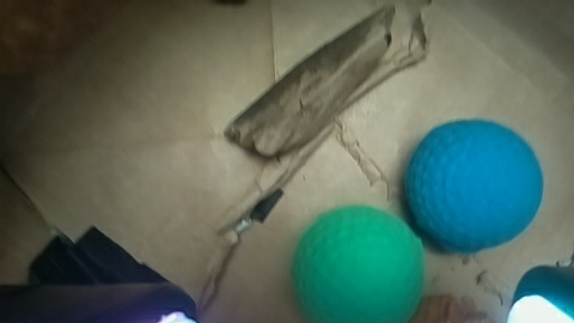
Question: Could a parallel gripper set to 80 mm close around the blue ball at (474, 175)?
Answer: yes

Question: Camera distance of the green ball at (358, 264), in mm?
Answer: approx. 106 mm

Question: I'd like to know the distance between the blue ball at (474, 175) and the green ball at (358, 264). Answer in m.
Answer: approx. 0.040 m

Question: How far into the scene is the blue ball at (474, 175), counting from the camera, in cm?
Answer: approx. 10.7 cm

